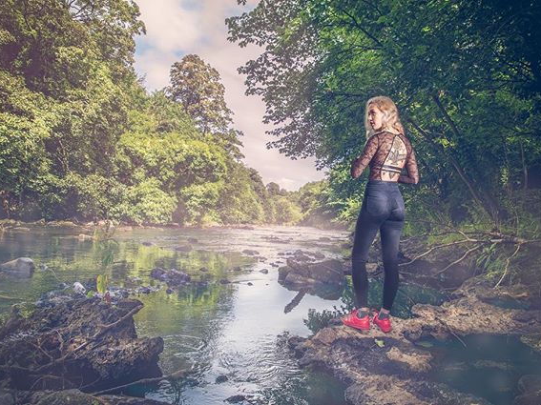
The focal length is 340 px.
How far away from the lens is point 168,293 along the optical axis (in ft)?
29.8

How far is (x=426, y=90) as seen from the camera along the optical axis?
7.93 metres

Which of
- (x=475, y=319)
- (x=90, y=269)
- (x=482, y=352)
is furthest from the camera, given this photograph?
(x=90, y=269)

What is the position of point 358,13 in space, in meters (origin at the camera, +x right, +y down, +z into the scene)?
(2.09, -4.51, 8.12)

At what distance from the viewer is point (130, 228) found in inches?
1212

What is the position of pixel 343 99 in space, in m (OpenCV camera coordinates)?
(2.06, -2.93, 9.67)

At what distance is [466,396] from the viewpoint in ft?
13.8

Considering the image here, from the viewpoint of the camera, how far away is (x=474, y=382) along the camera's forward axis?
4727mm

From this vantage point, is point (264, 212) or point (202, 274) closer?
point (202, 274)

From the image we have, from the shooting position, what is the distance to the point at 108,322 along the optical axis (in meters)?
4.99

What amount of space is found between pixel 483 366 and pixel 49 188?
25144 mm

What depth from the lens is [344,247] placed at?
26.2 meters

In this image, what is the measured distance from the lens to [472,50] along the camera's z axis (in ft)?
25.3

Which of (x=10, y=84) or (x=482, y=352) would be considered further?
(x=10, y=84)

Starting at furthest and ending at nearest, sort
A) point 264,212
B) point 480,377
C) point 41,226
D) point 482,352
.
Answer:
point 264,212 → point 41,226 → point 482,352 → point 480,377

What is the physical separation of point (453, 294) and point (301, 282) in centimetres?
452

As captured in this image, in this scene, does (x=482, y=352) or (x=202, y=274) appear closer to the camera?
(x=482, y=352)

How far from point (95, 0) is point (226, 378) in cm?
2966

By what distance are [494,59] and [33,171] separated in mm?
23549

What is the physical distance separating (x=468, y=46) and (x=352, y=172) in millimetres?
7175

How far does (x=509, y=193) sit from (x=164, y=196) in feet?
101

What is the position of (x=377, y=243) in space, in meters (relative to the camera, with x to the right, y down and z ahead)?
(4.11, 1.58, 13.09)

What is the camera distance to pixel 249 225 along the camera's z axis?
55.6m
